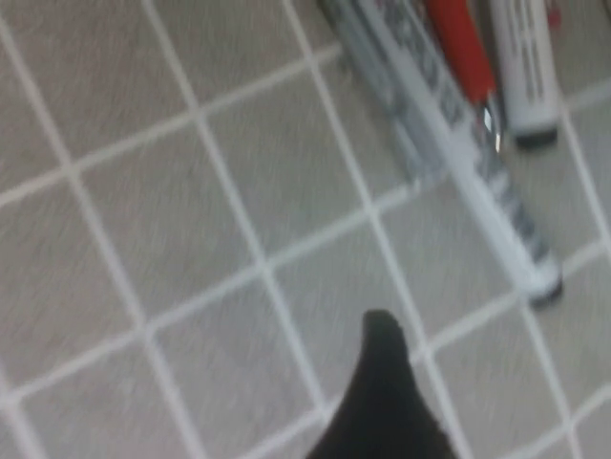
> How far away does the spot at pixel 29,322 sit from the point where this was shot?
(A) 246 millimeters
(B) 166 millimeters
(B)
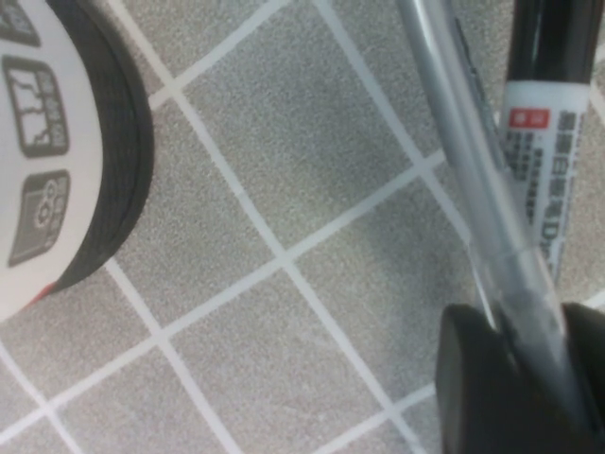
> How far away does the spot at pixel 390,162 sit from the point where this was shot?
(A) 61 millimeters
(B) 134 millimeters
(B)
